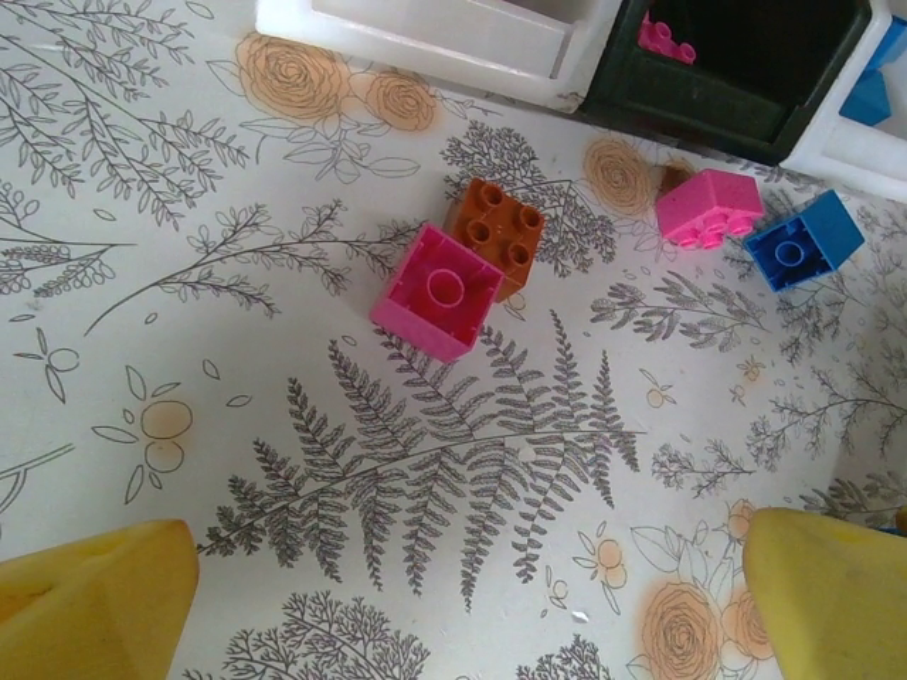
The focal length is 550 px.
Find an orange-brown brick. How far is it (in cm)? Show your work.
Location: (499, 227)
Opposite edges: (468, 187), (529, 272)
Apparent size = √((529 − 468)² + (272 − 187)²) = 105 px
Real size ≈ 3.7 cm
Distance from the camera = focal length × real size ÷ apparent size = 550 × 3.7 ÷ 105 = 19.4 cm
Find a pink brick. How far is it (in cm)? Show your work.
Location: (435, 301)
Opposite edges: (412, 344), (470, 249)
Apparent size = √((470 − 412)² + (344 − 249)²) = 111 px
Real size ≈ 3.6 cm
Distance from the camera = focal length × real size ÷ apparent size = 550 × 3.6 ÷ 111 = 17.8 cm
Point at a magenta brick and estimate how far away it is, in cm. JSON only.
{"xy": [716, 204], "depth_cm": 23.1}
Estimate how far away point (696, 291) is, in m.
0.258
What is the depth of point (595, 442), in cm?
21.2
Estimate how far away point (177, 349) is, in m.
0.159
